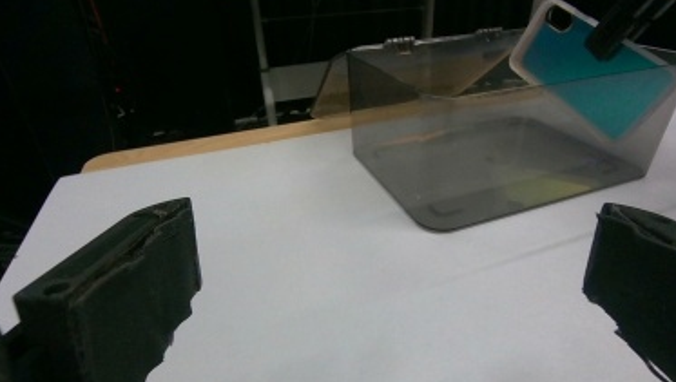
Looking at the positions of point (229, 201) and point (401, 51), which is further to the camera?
point (401, 51)

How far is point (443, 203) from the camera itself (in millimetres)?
267

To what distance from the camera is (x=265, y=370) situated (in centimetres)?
19.4

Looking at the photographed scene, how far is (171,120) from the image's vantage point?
1.775 metres

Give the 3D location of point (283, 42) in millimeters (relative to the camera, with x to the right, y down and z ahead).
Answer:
(-232, -639, 1720)

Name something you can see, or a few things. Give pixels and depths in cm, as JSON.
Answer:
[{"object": "phone", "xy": [595, 78], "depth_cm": 25.4}, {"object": "box", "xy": [479, 156], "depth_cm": 25.3}]

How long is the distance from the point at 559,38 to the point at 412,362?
32.8 centimetres

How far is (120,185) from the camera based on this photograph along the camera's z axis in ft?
1.212

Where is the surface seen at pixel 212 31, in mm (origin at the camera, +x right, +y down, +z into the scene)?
(-475, -608, 1534)

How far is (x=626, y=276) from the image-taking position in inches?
3.05

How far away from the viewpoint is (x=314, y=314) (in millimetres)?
223

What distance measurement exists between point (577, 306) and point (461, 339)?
73 mm

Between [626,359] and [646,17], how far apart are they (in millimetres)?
267

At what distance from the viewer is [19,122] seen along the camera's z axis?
1273 mm

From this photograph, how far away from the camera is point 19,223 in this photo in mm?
1265

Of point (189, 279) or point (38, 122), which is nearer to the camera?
point (189, 279)

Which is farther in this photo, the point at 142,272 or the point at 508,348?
the point at 508,348

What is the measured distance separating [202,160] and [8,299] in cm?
19.7
